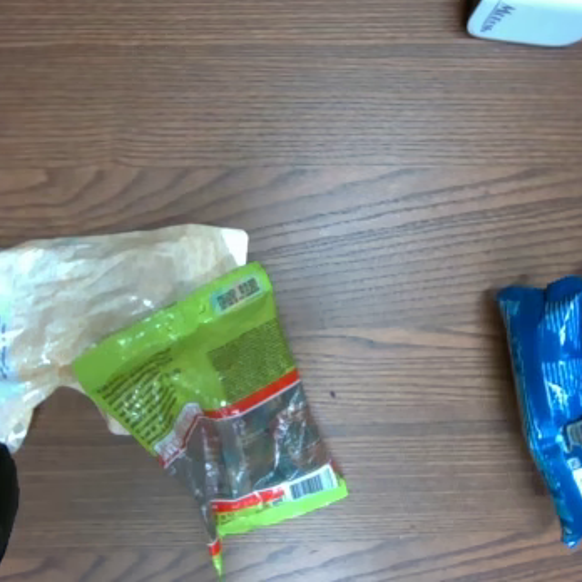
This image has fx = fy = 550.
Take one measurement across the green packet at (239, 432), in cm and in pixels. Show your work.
True span ~ 18.2 cm
Edges: (161, 309), (292, 515)
Span in the image = sqrt((292 - 161)**2 + (515 - 309)**2) = 244 px
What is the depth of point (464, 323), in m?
0.415
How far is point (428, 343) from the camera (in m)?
0.414
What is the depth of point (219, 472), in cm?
38.9
